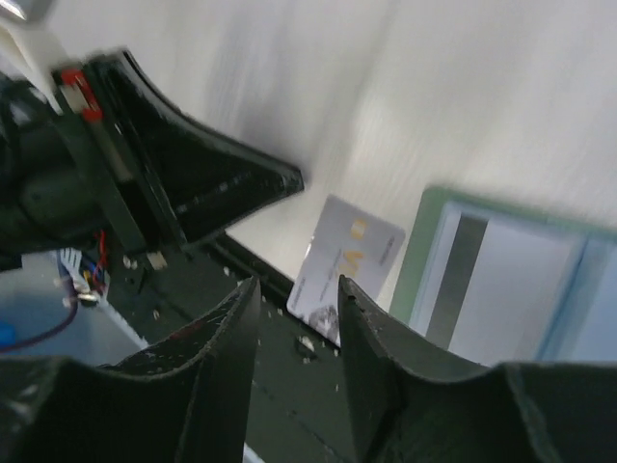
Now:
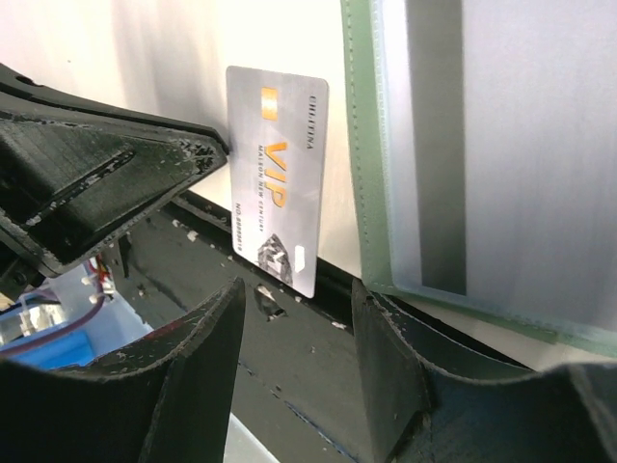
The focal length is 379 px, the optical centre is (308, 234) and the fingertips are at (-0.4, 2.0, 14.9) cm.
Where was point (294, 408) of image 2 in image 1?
[306, 427]
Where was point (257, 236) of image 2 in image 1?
[314, 304]
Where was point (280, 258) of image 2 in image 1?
[331, 321]
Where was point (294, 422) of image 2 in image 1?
[301, 437]
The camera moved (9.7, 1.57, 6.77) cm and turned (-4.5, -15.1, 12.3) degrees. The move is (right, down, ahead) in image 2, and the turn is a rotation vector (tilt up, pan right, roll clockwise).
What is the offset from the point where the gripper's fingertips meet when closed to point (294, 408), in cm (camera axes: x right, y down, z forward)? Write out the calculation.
Match in image 1: (306, 427)
Lens distortion: small
Without the rotation = (306, 427) rotated by (4.5, 15.1, -12.3) degrees = (445, 384)
Parallax in x = 445 - 294 = 151 px
Pixels from centre = 445 - 308 = 137 px
Depth = (focal length * move right - pixels from centre * move ahead) / parallax = (379 * 9.7 - 137 * 6.77) / 151 = (3676.3 - 927.49) / 151 = 2748.81 / 151 = 18.2 cm
Right of the camera = (x - centre x) * depth / focal length = (294 - 308) * 18.2 / 379 = -0.7 cm
Down from the camera = (y - centre y) * depth / focal length = (408 - 234) * 18.2 / 379 = 8.4 cm
From the fingertips = (right, down, depth) - fingertips = (-0.7, 8.4, 18.2) - (-0.4, 2.0, 14.9) = (-0.3, 6.4, 3.3) cm
Between the fingers? no
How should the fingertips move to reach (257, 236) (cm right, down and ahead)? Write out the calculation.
Match in image 1: (314, 304)
Lens distortion: small
Without the rotation = (314, 304) rotated by (4.5, 15.1, -12.3) degrees = (428, 262)
Parallax in x = 428 - 257 = 171 px
Pixels from centre = 428 - 308 = 120 px
Depth = (focal length * move right - pixels from centre * move ahead) / parallax = (379 * 9.7 - 120 * 6.77) / 171 = (3676.3 - 812.4) / 171 = 2863.9 / 171 = 16.7 cm
Right of the camera = (x - centre x) * depth / focal length = (257 - 308) * 16.7 / 379 = -2.2 cm
Down from the camera = (y - centre y) * depth / focal length = (236 - 234) * 16.7 / 379 = 0.1 cm
From the fingertips = (right, down, depth) - fingertips = (-2.2, 0.1, 16.7) - (-0.4, 2.0, 14.9) = (-1.8, -1.9, 1.8) cm
Between the fingers? no
